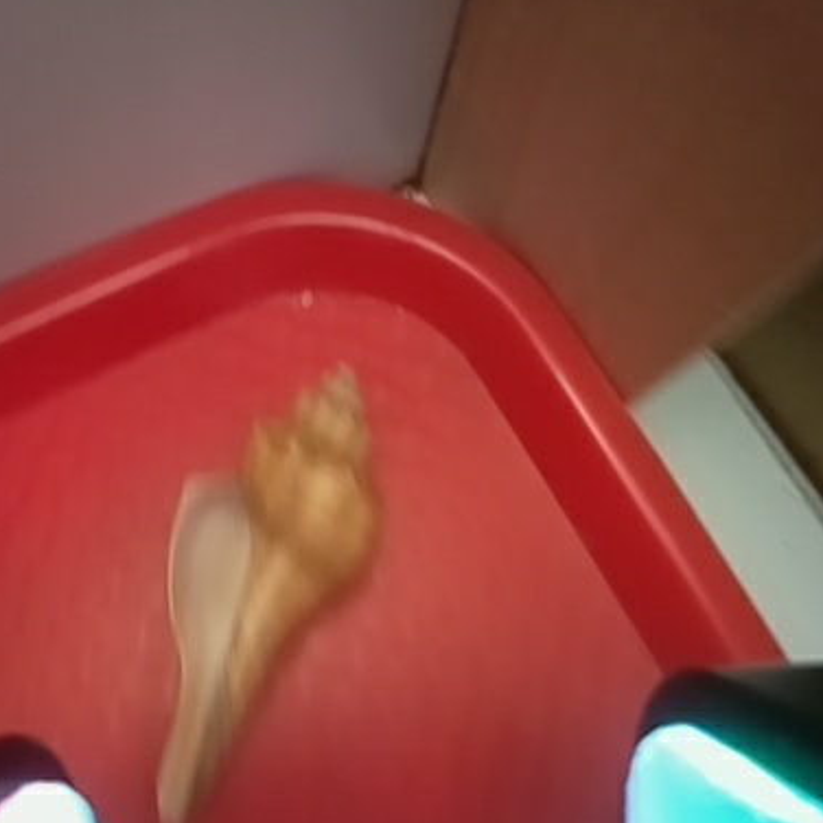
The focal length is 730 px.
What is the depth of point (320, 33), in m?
0.122
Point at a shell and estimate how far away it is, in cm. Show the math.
Pixel: (268, 546)
Opposite edges: (172, 540), (299, 629)
Size in the image = sqrt((299 - 172)^2 + (629 - 540)^2) = 155 px
True size ≈ 2.7 cm
Distance from the camera = focal length * true size / size in the image = 730 * 2.7 / 155 = 12.7 cm
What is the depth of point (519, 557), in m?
0.149
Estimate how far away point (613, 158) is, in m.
0.116
